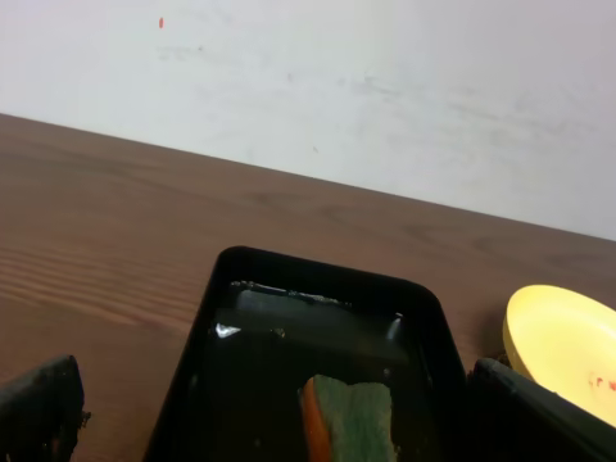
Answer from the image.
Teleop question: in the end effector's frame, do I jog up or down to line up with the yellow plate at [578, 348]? Down
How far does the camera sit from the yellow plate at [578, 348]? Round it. Around 36 centimetres
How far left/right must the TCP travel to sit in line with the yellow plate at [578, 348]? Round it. 26 centimetres right
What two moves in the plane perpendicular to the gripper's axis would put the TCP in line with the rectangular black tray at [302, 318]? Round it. 2 centimetres right / 15 centimetres down
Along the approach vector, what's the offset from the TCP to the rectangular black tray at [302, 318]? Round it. Around 21 centimetres
